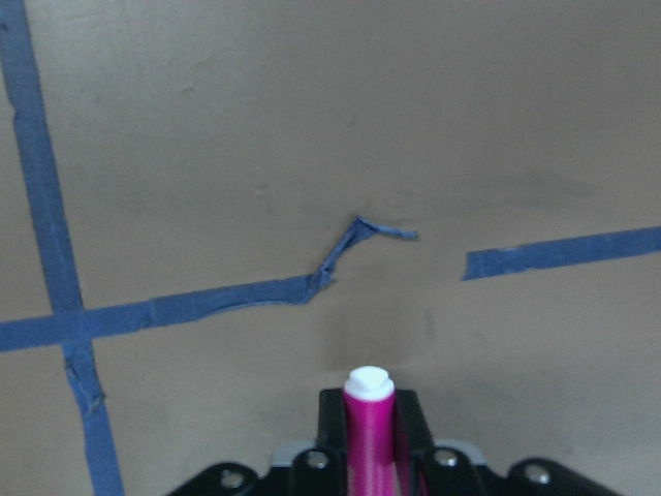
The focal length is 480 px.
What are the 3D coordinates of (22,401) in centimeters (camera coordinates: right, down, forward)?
(-10.5, 5.2, 15.8)

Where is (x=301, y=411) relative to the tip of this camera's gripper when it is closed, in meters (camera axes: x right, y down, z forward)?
(-0.023, 0.000, 0.011)

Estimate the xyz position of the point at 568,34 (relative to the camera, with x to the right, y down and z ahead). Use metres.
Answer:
(0.080, -0.073, 0.164)

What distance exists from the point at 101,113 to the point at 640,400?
0.223 metres

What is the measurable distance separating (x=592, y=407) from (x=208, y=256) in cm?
15.6

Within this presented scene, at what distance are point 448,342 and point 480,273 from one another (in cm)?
2.8

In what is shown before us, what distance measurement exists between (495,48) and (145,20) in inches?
4.49

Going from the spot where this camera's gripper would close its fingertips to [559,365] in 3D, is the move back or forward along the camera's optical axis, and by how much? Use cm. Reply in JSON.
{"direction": "forward", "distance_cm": 2.1}

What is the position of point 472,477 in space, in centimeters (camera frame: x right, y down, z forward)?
(3.0, 5.2, 10.6)

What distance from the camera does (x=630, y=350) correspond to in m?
0.184

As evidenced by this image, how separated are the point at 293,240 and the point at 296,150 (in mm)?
30

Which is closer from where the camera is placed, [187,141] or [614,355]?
[187,141]

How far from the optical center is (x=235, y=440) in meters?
0.169

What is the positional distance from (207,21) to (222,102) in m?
0.025

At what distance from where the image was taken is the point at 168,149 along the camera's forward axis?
0.154m

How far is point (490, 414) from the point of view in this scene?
180 millimetres

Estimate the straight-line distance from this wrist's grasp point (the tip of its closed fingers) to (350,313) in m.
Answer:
0.037

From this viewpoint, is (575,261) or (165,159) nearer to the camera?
(165,159)

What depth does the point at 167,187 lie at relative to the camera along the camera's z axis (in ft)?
0.509

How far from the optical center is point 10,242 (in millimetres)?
151

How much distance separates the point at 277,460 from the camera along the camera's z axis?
0.401 feet

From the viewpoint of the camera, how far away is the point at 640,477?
19.2cm

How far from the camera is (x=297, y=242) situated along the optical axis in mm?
163

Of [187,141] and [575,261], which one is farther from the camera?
[575,261]

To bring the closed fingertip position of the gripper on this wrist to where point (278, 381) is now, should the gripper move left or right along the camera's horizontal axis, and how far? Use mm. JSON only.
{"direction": "left", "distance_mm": 31}
